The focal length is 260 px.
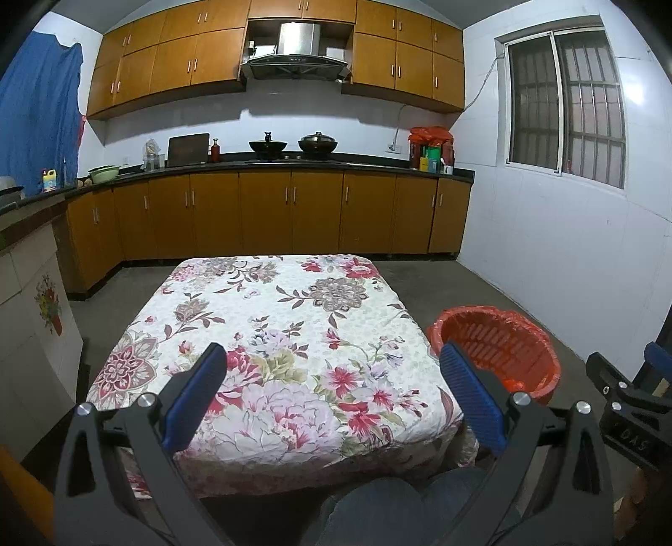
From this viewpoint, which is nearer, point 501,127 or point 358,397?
point 358,397

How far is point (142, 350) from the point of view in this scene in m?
0.326

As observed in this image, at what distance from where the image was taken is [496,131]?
1571 mm

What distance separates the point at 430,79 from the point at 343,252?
179.2cm

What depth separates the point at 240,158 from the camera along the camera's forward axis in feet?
6.812

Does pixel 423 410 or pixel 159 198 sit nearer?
pixel 423 410

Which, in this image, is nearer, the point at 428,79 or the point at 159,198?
the point at 159,198

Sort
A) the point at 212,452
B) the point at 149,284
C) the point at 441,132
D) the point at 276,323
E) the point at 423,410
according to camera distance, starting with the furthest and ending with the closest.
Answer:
the point at 441,132
the point at 149,284
the point at 276,323
the point at 423,410
the point at 212,452

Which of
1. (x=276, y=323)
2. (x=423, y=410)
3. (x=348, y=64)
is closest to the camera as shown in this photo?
(x=423, y=410)

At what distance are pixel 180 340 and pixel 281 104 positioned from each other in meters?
2.291

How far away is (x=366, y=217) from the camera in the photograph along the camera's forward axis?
1.962 meters

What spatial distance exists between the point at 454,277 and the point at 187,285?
1.934 m

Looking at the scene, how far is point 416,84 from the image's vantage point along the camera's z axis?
1.729m

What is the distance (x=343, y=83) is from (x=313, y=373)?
93.55 inches

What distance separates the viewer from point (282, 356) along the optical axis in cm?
36.7

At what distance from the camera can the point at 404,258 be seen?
2.256m

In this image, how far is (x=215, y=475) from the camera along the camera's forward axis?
21.3cm

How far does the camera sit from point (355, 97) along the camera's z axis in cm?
203.2

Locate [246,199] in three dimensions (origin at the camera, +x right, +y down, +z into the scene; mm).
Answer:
(-639, -528, 1732)

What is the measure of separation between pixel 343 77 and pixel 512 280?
218.1 cm

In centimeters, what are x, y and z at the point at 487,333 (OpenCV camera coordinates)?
(35.5, 14.1, 52.0)

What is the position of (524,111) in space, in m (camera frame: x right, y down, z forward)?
(1.561, -1.337, 1.380)

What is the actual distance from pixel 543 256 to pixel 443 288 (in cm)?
78.0
